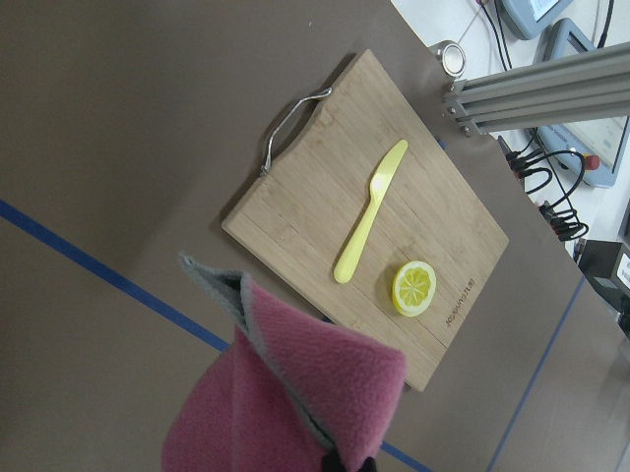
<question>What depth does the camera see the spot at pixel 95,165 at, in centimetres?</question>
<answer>36.1 centimetres.</answer>
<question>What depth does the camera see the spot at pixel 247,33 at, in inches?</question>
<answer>16.4 inches.</answer>
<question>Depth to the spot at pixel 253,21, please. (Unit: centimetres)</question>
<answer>41.9 centimetres.</answer>
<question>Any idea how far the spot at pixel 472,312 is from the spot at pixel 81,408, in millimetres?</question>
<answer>473 millimetres.</answer>
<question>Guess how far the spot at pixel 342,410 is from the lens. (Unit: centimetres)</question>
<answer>15.0 centimetres.</answer>
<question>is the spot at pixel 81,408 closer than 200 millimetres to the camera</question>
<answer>No.</answer>
